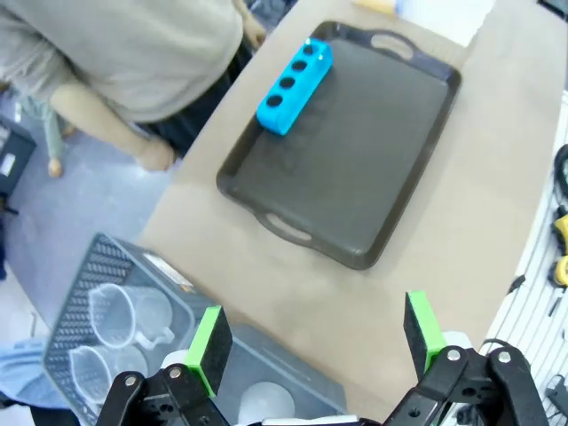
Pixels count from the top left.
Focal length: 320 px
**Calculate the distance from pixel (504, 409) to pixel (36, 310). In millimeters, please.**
2491 millimeters

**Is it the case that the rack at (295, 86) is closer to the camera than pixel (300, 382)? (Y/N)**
N

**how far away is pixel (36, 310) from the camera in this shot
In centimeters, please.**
168.9 centimeters

